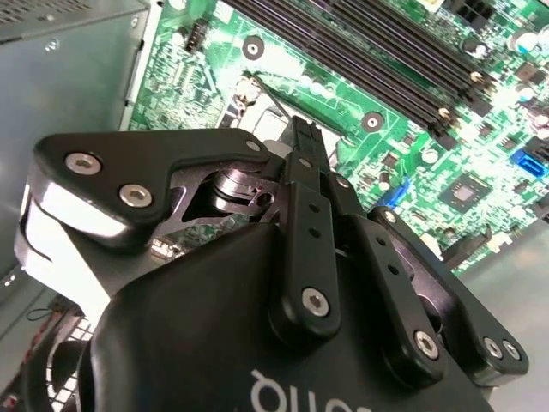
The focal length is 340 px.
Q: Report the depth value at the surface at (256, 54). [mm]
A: 177
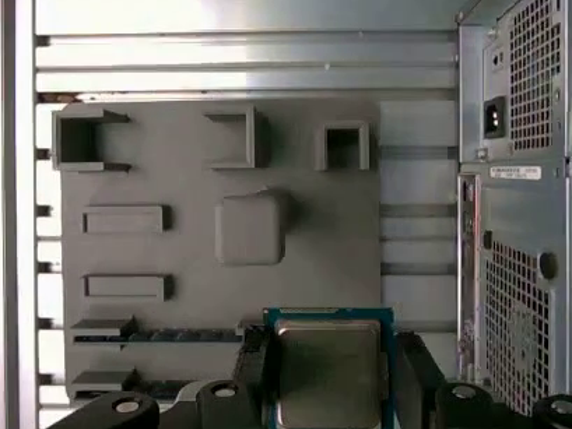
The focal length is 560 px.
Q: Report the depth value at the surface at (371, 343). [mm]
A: 156
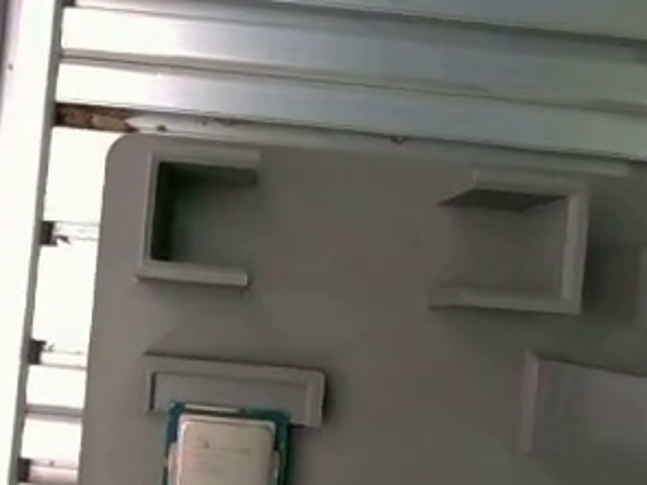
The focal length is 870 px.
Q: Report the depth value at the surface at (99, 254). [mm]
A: 278
